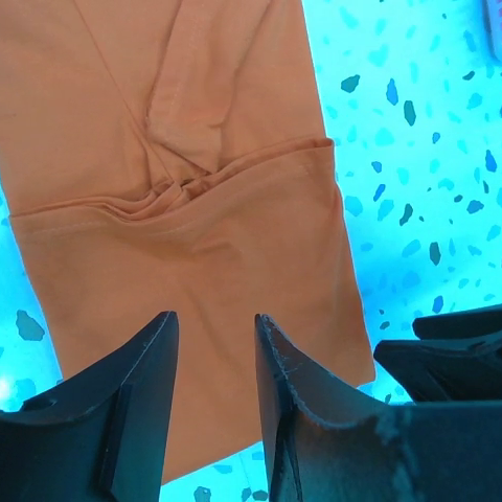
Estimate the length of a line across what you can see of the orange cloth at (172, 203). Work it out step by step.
Physical size ≈ 19.9 cm
Edge pixels: (21, 251), (332, 154)
Apparent size = √((332 − 21)² + (251 − 154)²) = 326 px
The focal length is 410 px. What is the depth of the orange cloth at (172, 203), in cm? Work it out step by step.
Distance = focal length × physical size ÷ apparent size = 410 × 19.9 ÷ 326 = 25.0 cm
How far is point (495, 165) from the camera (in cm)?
36.8
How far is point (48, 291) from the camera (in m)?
0.23
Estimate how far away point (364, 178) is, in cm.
31.3
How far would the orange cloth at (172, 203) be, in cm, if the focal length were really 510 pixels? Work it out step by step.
Distance = focal length × physical size ÷ apparent size = 510 × 19.9 ÷ 326 = 31.1 cm
